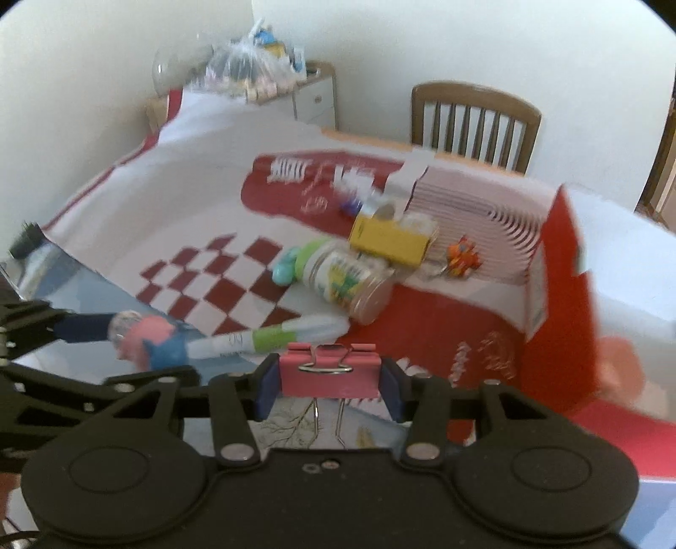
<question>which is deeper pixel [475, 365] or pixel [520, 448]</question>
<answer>Pixel [475, 365] is further away.</answer>
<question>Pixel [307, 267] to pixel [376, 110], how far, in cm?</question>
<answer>They're about 105.0 cm apart.</answer>
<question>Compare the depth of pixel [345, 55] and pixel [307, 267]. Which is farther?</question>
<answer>Pixel [345, 55] is more distant.</answer>
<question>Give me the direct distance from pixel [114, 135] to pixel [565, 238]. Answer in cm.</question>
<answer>Just about 99.1 cm.</answer>
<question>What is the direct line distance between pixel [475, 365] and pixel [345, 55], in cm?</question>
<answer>Looks like 116.6 cm.</answer>
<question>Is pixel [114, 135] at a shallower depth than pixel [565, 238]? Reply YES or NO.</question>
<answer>NO</answer>
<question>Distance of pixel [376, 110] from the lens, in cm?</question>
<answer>106.0 cm, roughly.</answer>
